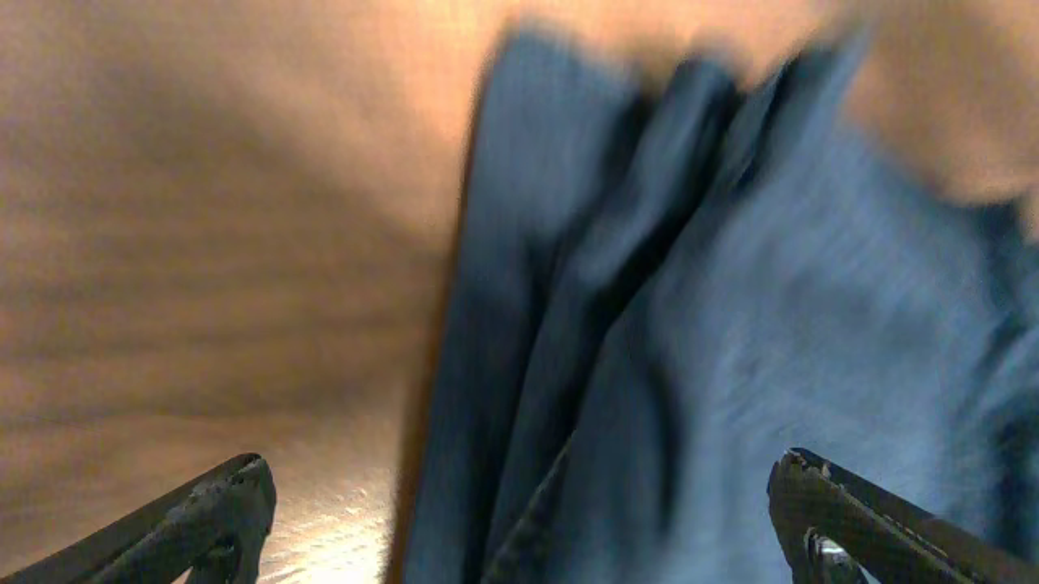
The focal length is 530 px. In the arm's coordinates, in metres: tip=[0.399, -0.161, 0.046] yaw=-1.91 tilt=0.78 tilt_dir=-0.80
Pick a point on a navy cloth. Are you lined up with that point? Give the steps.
Navy cloth: at (763, 257)
Where the gripper would land, going straight down: (442, 457)
Gap right in the image: about 0.120 m
Gap up in the image: about 0.070 m
Image right, in the arm's axes = (cos(yaw), sin(yaw)) = (cos(-1.91), sin(-1.91)) = (-0.333, -0.943)
Image up, in the arm's axes = (-sin(yaw), cos(yaw)) = (0.943, -0.333)
Move = gap right * image right + gap up * image up = 0.120 * (-0.333, -0.943) + 0.070 * (0.943, -0.333) = (0.026, -0.136) m
Target = tip + move = (0.399, -0.161) + (0.026, -0.136) = (0.425, -0.297) m
Distance to move = sqrt(0.026^2 + (-0.136)^2) = 0.138 m
Lined up (within 0.02 m)? 0.138 >= 0.02, so no
